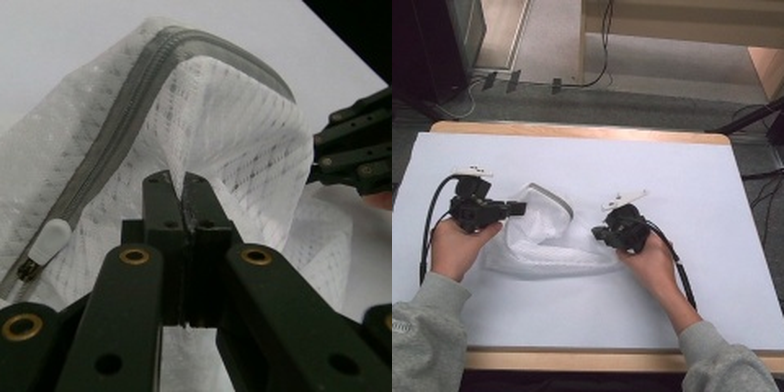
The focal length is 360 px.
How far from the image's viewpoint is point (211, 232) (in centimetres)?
8.3

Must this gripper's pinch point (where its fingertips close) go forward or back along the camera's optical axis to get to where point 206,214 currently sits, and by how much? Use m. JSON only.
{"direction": "back", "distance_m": 0.024}

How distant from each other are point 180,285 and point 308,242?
19.6 cm

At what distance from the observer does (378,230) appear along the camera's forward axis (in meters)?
0.32

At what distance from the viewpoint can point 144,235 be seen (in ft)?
0.28

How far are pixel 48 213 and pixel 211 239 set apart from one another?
0.10 meters

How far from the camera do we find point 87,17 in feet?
0.89

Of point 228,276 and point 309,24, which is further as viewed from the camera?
point 309,24

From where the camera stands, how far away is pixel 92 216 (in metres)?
0.16

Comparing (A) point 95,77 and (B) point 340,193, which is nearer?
(A) point 95,77

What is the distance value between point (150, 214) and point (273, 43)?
35.6 centimetres

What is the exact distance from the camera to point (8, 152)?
151 millimetres

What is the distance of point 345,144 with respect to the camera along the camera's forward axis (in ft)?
0.81

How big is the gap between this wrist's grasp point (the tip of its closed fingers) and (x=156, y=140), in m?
0.03

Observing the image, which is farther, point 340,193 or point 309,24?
point 309,24

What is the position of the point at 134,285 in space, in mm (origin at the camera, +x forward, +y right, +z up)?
(65, -11, -16)

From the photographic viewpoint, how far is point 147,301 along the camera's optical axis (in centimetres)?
6.1

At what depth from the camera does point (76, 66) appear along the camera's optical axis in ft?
0.79

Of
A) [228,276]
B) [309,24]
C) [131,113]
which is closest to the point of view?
[228,276]

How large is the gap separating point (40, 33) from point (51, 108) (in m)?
0.13

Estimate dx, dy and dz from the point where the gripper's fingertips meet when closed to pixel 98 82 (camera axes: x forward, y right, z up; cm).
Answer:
(2.2, -2.9, 5.2)

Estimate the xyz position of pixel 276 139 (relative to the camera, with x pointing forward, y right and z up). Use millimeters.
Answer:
(167, 35, 25)

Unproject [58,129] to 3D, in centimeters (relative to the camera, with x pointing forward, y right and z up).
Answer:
(14.7, -6.0, 2.9)

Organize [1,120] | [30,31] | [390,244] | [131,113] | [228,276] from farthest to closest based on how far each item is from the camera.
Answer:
[390,244] → [30,31] → [1,120] → [131,113] → [228,276]

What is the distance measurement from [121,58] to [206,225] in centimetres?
7.6

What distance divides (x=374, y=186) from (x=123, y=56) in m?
0.17

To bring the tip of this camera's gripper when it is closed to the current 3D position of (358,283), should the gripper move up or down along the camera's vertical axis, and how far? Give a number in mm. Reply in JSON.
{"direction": "down", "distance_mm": 56}
